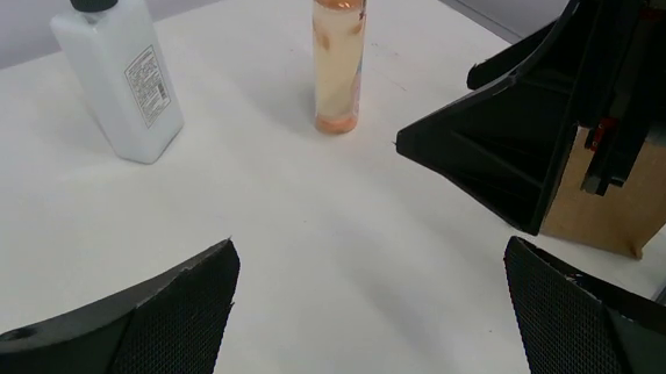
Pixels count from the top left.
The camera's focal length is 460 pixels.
- how far do the fingers have to go forward to get to the bottle seen at (107, 38)
(A) 882mm (B) 394mm (C) 263mm (D) 590mm
- C
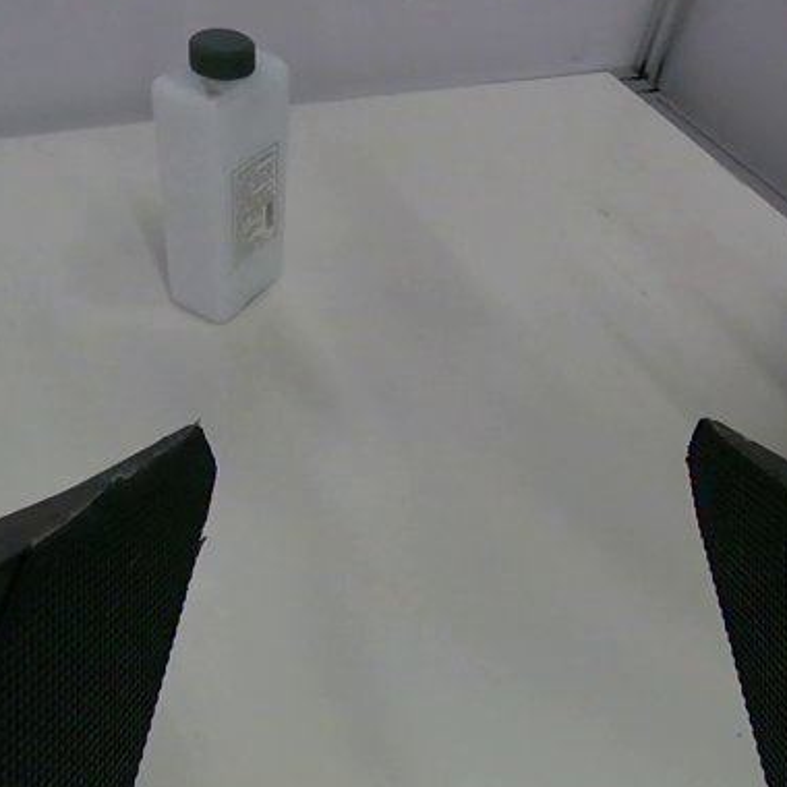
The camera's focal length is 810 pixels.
- how far do the fingers have to go forward to get to the bottle seen at (224, 108)
(A) 1324mm (B) 493mm (C) 808mm (D) 301mm
- D
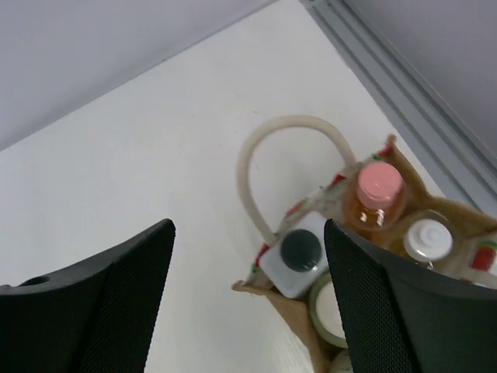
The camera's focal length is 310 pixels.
- how far do the fingers have to go forward to get to the white cap
(A) 21mm (B) 49mm (C) 32mm
- C
